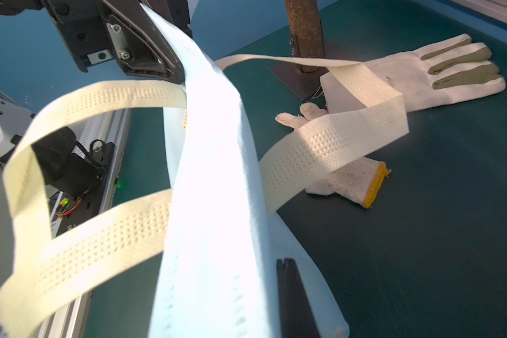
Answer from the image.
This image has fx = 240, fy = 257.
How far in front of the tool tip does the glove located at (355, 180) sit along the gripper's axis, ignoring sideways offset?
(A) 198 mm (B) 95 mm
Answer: A
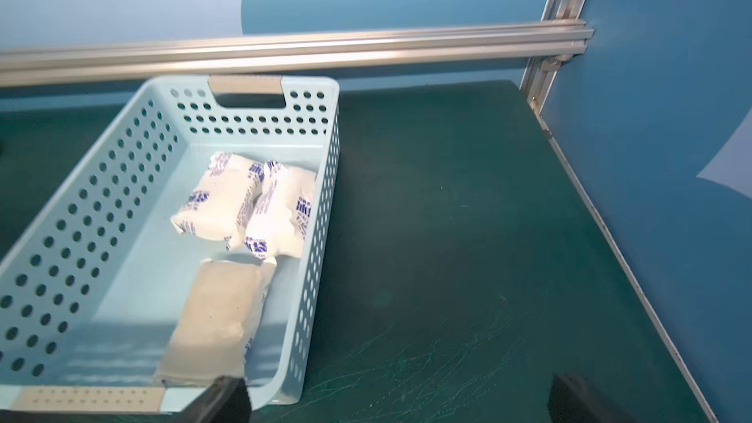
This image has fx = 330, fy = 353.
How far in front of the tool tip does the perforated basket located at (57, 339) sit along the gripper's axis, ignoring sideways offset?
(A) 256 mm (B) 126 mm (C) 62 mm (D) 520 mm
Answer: B
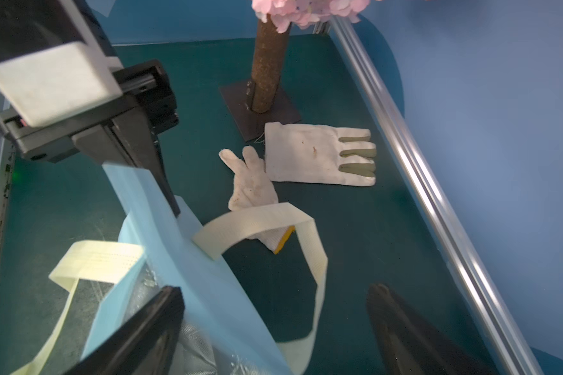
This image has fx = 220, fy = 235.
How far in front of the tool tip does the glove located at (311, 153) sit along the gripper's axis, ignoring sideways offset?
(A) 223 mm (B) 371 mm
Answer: B
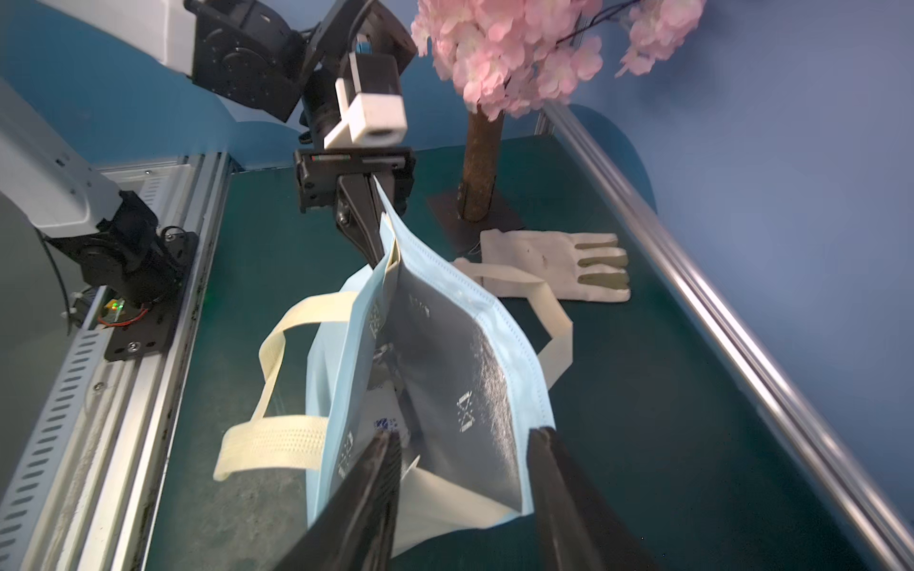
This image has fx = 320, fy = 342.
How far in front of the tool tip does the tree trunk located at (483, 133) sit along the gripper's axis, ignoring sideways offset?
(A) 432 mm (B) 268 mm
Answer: A
